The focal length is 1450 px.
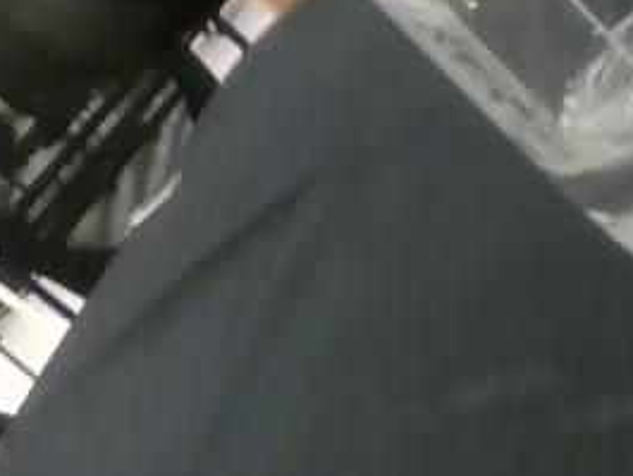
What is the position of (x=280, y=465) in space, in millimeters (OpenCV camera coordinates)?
(-10, 61, 387)

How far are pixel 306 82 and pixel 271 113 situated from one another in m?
0.030

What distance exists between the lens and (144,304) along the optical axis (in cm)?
67.0

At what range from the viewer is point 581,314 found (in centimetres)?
30.8

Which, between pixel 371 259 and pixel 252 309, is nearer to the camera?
pixel 371 259

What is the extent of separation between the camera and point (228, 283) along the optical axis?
0.572 m

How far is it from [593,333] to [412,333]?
0.086 meters

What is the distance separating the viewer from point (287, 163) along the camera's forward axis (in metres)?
0.636

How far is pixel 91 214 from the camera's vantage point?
7.433 ft

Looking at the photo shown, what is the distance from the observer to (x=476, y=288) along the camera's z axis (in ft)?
1.196

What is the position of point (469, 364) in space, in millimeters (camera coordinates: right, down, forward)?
(35, 29, 335)

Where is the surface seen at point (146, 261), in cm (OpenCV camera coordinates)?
(-8.6, 1.2, 73.8)

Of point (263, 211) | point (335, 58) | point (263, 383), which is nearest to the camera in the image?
point (263, 383)

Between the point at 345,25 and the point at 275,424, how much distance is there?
1.258 feet

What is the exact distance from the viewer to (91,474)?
1.753ft

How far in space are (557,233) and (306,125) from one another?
1.053 ft

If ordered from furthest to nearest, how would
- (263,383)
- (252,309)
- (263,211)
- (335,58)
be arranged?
(335,58) → (263,211) → (252,309) → (263,383)

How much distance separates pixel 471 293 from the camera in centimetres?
36.5

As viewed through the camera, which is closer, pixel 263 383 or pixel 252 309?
pixel 263 383

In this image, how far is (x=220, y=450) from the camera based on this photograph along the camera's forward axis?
43.5cm

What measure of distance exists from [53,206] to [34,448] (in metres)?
1.624

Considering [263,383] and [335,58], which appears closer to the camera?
[263,383]

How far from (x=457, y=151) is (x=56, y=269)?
1.851 meters
